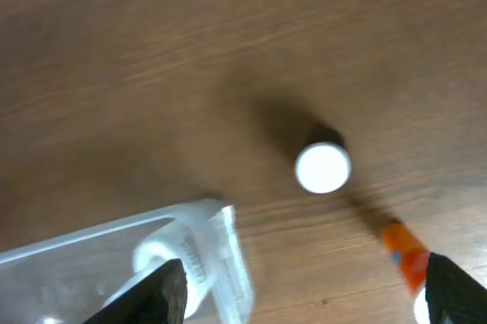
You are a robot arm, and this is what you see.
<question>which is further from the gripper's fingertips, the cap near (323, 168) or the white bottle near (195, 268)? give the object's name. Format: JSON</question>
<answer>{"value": "white bottle"}</answer>
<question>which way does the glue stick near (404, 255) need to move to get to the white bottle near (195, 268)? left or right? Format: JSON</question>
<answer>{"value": "left"}</answer>
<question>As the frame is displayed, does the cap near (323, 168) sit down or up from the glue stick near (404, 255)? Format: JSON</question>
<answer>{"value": "up"}</answer>
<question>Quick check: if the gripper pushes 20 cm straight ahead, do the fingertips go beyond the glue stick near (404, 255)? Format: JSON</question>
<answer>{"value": true}</answer>
